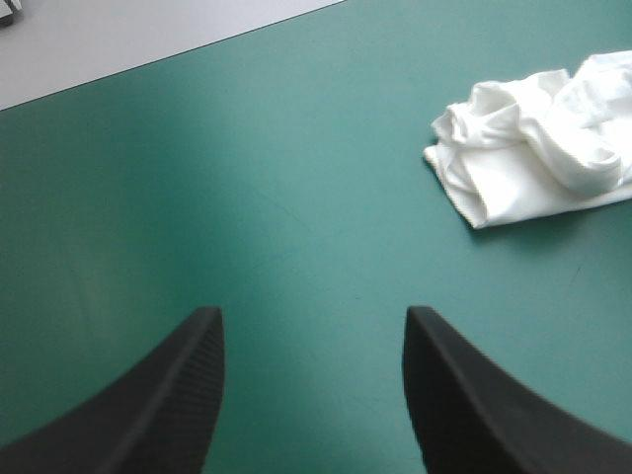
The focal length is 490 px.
[request] Checking: how far is pixel (x=82, y=356) from pixel (x=184, y=223) in centimeters? Answer in JSON.
[reply] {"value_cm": 15.8}
[request] Checking: how far is pixel (x=89, y=123) from pixel (x=27, y=206) in centimeters? Answer in JSON.
[reply] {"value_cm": 12.2}
[request] Checking: how far is pixel (x=122, y=296) from pixel (x=473, y=198) in centimeters? Answer in JSON.
[reply] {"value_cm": 36.3}
[request] From the camera, how far is pixel (x=601, y=295) in centimeters? Answer in JSON.
[reply] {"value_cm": 44.3}
[request] From where this photo was taken, how far away is pixel (x=27, y=206) in centimeters? Answer in JSON.
[reply] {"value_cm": 54.8}
[request] So which is further, pixel (x=89, y=123) or pixel (x=82, y=356)? Answer in JSON.
[reply] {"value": "pixel (x=89, y=123)"}
[request] For this image, determine the depth of pixel (x=473, y=198). Give it in centimeters. Answer in JSON.
[reply] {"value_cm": 49.2}
